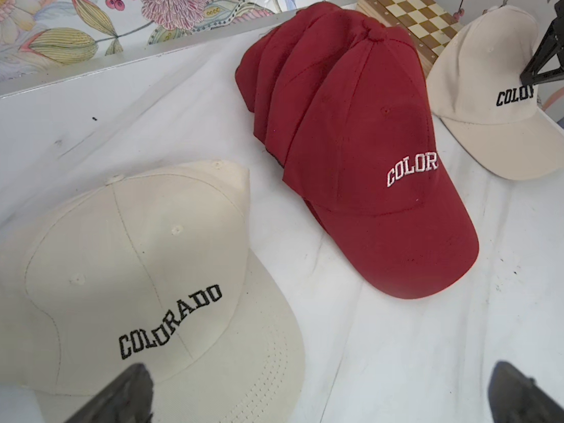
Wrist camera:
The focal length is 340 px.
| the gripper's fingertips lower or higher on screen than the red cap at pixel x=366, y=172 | lower |
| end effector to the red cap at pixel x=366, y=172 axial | 8.5 inches |
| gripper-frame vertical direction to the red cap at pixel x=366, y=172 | down |
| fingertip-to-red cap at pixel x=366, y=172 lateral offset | 1.5 inches right |
